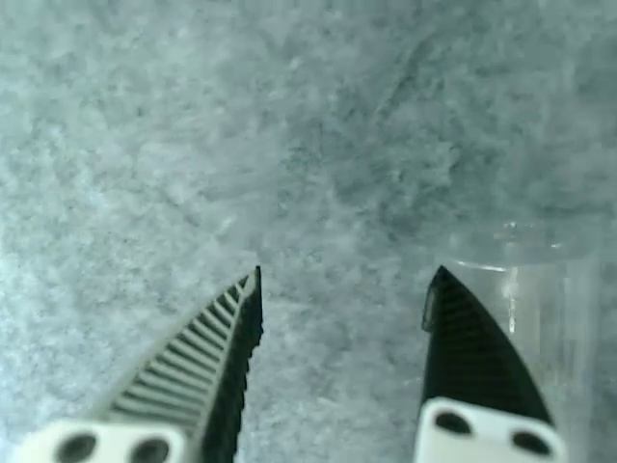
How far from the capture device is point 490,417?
0.07 m

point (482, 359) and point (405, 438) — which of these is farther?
point (405, 438)

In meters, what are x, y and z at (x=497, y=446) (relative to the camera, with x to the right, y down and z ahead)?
(0.030, 0.034, 0.070)

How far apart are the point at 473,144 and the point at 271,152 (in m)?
0.07

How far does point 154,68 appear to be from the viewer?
0.14 m

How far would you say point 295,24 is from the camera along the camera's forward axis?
0.14m

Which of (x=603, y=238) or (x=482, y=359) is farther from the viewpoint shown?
(x=603, y=238)

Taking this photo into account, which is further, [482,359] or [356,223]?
[356,223]

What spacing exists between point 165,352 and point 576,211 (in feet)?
0.43

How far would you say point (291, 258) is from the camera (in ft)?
0.50

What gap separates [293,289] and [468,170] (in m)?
0.07

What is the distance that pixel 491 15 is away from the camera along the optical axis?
134 millimetres

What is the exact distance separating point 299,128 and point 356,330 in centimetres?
7.4

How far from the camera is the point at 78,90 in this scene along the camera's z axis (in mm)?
148

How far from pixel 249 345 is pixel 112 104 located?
9.6 centimetres

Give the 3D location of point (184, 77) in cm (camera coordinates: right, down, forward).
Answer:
(-4.1, -5.2, 14.4)

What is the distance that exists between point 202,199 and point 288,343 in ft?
0.20

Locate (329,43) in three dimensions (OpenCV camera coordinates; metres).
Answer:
(0.007, -0.060, 0.139)

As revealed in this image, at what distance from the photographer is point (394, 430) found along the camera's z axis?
0.535ft

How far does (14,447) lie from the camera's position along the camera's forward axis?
177 mm

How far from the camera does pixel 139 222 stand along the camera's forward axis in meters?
0.16
